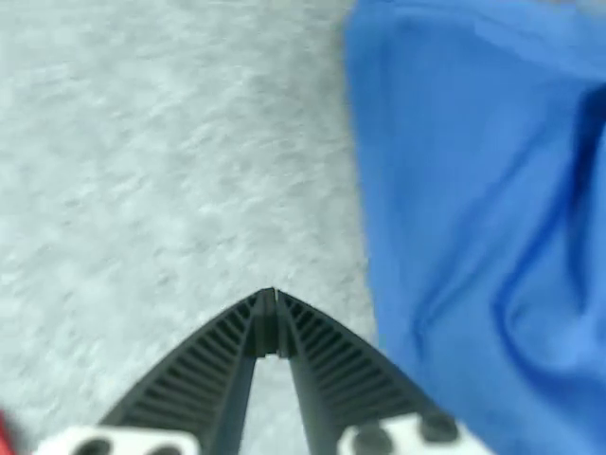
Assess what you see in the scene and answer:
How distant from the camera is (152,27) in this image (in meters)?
0.222

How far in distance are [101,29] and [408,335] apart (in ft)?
0.736

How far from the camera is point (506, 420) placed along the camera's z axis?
0.212m

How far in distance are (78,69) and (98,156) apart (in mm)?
47

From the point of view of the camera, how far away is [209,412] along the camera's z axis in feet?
0.274

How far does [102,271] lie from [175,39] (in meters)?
0.131

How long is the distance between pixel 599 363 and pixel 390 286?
10.7 cm

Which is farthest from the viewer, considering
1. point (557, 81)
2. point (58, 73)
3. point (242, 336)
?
point (58, 73)

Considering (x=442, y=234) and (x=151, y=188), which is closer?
(x=442, y=234)

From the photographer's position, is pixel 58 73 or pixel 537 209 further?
pixel 58 73

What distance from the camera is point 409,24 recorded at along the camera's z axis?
20.7cm

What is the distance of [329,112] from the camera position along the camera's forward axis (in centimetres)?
21.6

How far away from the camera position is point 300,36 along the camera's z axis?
0.214 metres

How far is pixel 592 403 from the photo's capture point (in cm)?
20.5

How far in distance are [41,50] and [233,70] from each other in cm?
10.8

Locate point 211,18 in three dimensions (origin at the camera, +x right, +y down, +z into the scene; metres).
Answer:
(-0.046, -0.107, 0.218)

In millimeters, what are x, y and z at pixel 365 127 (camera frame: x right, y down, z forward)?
(32, -51, 214)

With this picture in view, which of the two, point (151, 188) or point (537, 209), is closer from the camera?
point (537, 209)

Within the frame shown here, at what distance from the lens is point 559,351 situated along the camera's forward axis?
0.685ft

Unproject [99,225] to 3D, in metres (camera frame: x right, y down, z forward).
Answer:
(-0.112, -0.002, 0.237)

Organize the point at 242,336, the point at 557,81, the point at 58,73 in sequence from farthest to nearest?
the point at 58,73 > the point at 557,81 > the point at 242,336

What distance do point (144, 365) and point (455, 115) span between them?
0.213 meters

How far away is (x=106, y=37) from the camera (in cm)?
22.6
